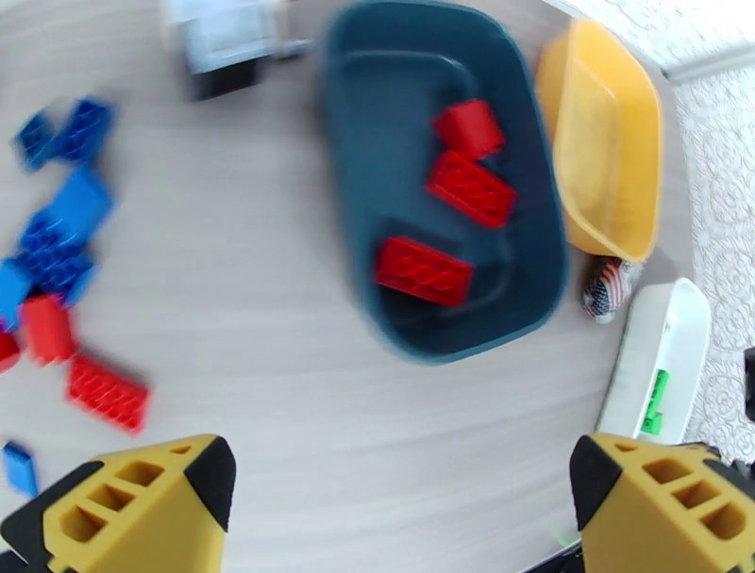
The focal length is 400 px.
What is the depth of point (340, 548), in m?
0.277
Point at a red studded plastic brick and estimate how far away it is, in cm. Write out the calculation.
Location: (415, 270)
Endpoints: (415, 296), (431, 248)
Span in pixels = √((431 - 415)² + (296 - 248)²) = 51 px
Physical span ≈ 3.5 cm
Distance from the camera = focal length × physical span / span in pixels = 400 × 3.5 / 51 = 27.5 cm
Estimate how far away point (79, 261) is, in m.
0.190
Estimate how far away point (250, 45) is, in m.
0.196
